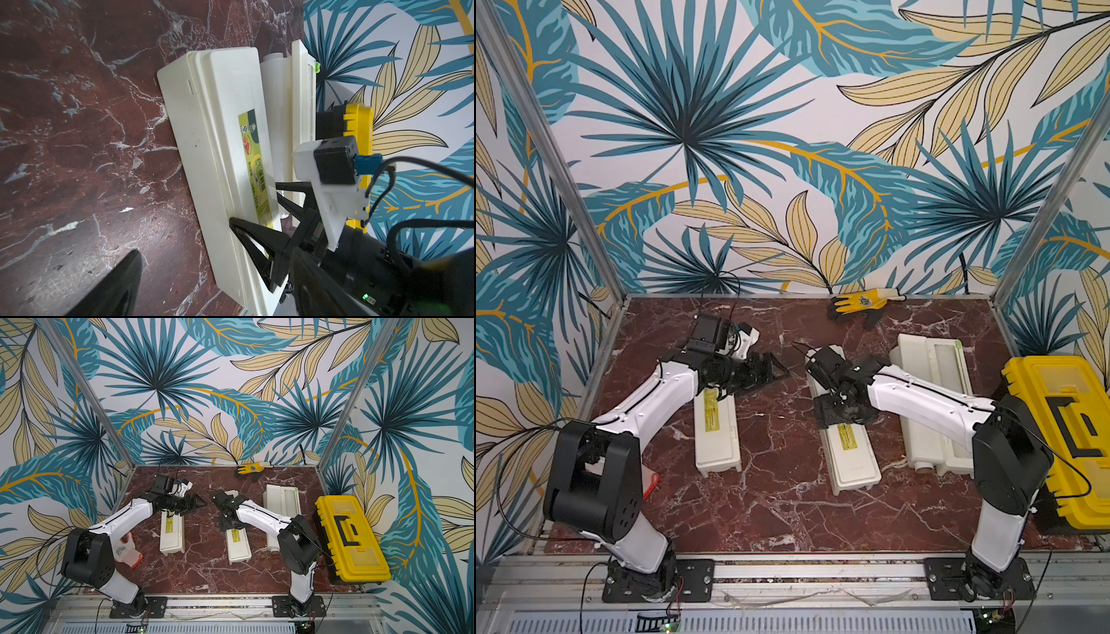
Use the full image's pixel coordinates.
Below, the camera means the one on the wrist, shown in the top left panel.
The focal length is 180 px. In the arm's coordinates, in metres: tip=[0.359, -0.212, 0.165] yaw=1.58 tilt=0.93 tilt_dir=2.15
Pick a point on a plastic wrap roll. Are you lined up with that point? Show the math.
Plastic wrap roll: pixel (276, 118)
Where the gripper would land if lowered straight down: (111, 202)
Gap right in the picture ≈ 0.287 m
Gap up in the picture ≈ 0.110 m
Picture right, in the arm's axes = (cos(yaw), sin(yaw)) = (cos(1.58), sin(1.58)) = (-0.009, 1.000)
Picture up, in the arm's axes = (-sin(yaw), cos(yaw)) = (-1.000, -0.009)
Move = gap right * picture right + gap up * picture up = 0.287 * (-0.009, 1.000) + 0.110 * (-1.000, -0.009) = (-0.113, 0.286) m
Target = tip + move = (0.359, -0.212) + (-0.113, 0.286) = (0.246, 0.074) m
Distance to move = sqrt((-0.113)^2 + 0.286^2) = 0.308 m
Lined up (within 0.02 m)? 0.308 >= 0.02, so no
